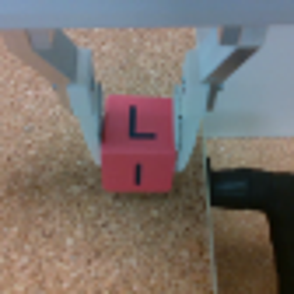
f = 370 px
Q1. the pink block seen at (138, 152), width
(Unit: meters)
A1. The pink block seen at (138, 152): about 0.034 m.

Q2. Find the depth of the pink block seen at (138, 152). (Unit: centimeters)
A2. Roughly 17.5 cm.

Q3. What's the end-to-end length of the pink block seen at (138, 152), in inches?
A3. Around 1.9 in long.

